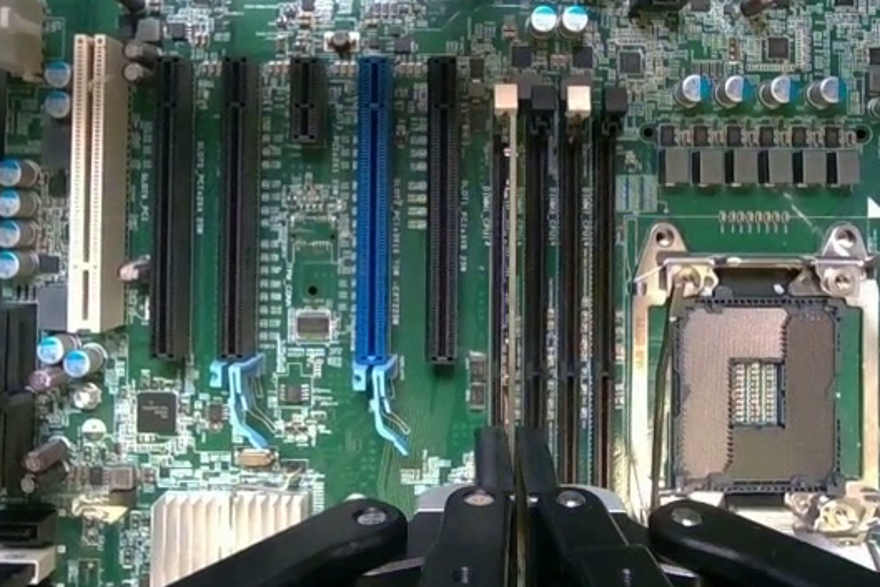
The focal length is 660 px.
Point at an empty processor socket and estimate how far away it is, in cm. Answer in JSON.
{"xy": [754, 386], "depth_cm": 19.9}
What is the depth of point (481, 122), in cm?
20.3
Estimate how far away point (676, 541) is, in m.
0.092
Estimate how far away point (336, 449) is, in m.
0.200
